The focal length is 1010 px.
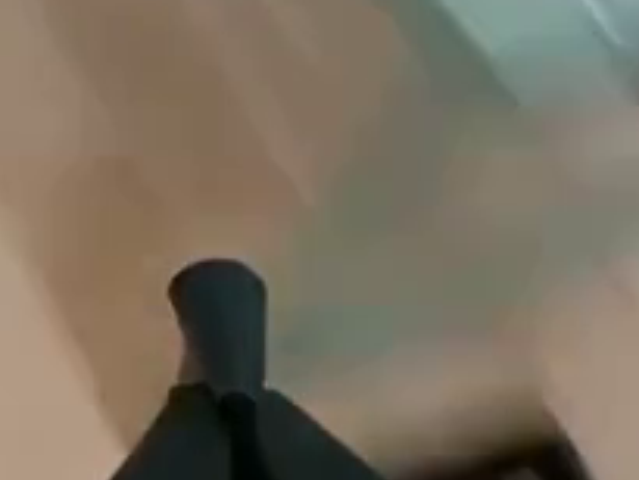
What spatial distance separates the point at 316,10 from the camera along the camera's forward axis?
1.305ft

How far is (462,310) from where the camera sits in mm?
350

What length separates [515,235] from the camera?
1.233 ft

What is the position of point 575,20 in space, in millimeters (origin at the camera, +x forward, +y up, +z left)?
(195, 40, -45)

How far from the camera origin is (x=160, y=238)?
1.048 ft

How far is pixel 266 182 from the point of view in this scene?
0.347 m

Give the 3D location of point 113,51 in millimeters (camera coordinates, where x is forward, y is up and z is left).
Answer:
(350, 66, 73)

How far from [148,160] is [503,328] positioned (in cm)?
13.1

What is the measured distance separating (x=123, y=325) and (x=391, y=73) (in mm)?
155

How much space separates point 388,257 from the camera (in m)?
0.350

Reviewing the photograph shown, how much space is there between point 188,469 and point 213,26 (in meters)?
0.308

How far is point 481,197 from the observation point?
380 millimetres

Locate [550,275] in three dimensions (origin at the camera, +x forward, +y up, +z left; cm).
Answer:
(37.2, -1.3, -7.8)

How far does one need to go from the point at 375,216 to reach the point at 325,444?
0.268 metres

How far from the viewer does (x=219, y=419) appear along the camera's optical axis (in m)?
0.095

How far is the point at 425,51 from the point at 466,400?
0.168 m

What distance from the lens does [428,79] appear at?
192 mm
